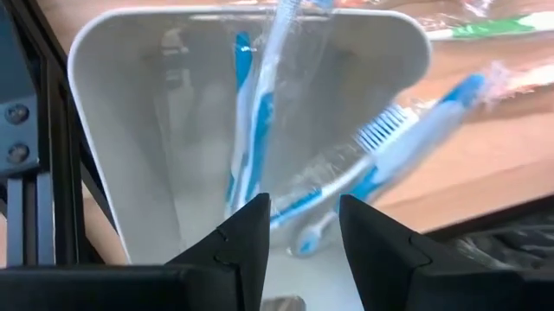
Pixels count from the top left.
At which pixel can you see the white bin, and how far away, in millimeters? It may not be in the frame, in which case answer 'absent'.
(130,173), 140 mm
